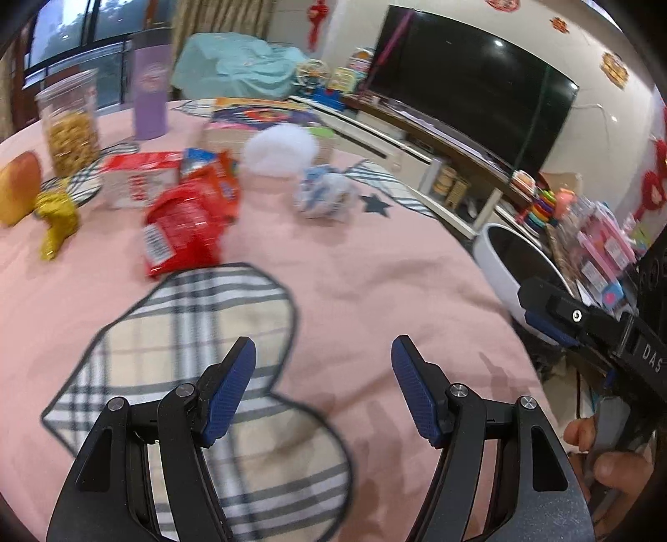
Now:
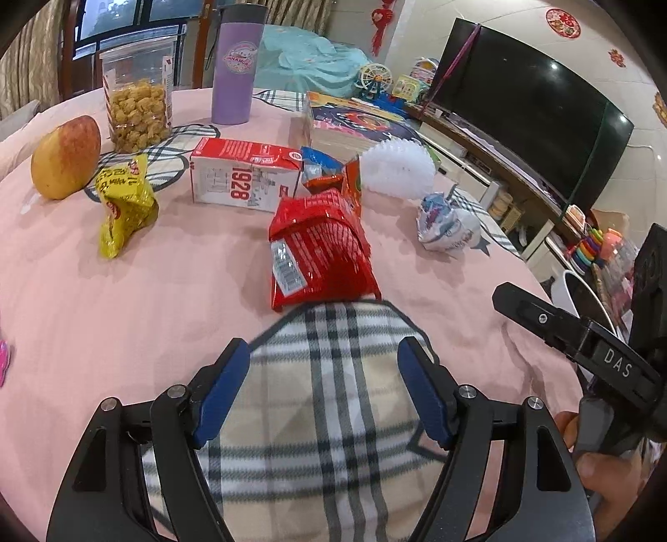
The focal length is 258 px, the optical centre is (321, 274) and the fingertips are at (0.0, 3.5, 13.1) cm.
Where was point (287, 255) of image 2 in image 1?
[157, 234]
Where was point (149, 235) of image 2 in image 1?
[75, 239]
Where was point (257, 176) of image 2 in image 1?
[149, 180]
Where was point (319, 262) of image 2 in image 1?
[178, 237]
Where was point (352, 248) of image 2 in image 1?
[200, 220]
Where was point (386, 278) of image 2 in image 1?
[252, 245]
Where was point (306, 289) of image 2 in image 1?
[171, 259]
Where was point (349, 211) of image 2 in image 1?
[207, 192]
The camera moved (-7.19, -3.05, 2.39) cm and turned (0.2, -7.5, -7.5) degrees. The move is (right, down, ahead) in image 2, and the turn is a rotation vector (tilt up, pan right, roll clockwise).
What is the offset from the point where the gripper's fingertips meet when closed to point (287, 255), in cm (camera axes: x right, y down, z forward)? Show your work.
Match in image 1: (157, 234)
Lens distortion: too large to triangulate
Estimated depth ≈ 14.3 cm
Right of the camera = (x − centre x) × depth / focal length = (287 − 321) × 14.3 / 258 = -1.9 cm
Down from the camera = (y − centre y) × depth / focal length = (255 − 274) × 14.3 / 258 = -1.1 cm
Offset = (right, down, depth) − fingertips = (-1.9, -1.1, 14.3) − (0.0, 3.5, 13.1) = (-1.9, -4.6, 1.2) cm
Would the fingertips close on that exact spot? no
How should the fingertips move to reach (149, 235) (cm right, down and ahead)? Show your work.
Match in image 1: (75, 239)
Lens distortion: too large to triangulate
Estimated depth ≈ 15.6 cm
Right of the camera ≈ -12.5 cm
Down from the camera ≈ -2.9 cm
Offset = (right, down, depth) − fingertips = (-12.5, -2.9, 15.6) − (0.0, 3.5, 13.1) = (-12.5, -6.4, 2.5) cm
Would the fingertips close on that exact spot? no
